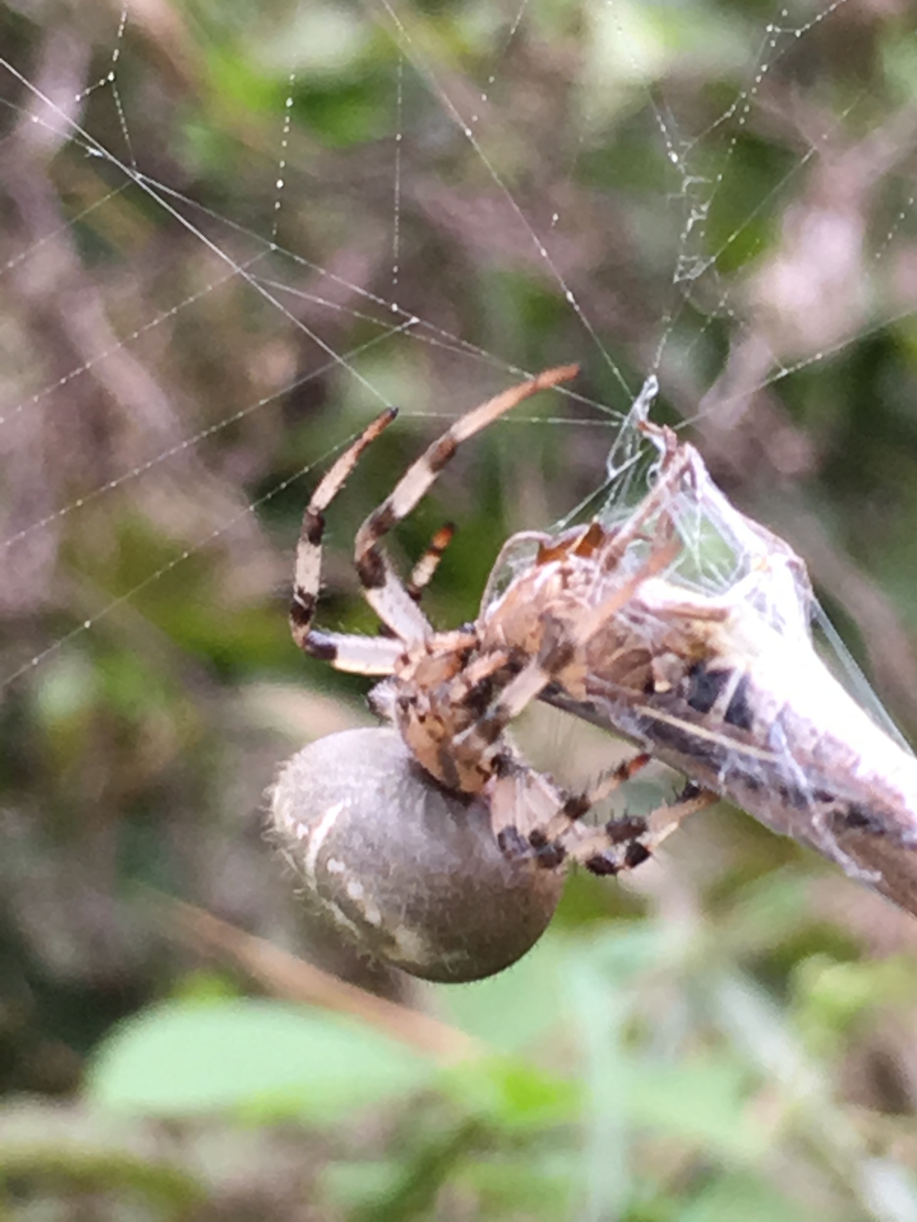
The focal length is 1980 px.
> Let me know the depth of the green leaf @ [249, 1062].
The distance between the lens and the green leaf @ [249, 1062] is 0.163 m.
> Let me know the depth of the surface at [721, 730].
The distance between the lens and the surface at [721, 730] is 0.113 m.
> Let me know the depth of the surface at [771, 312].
The distance between the lens and the surface at [771, 312] is 0.193 m.
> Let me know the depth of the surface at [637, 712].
The distance between the lens and the surface at [637, 712] is 0.117 m.
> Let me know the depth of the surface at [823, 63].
The distance between the lens and the surface at [823, 63] is 0.195 m.
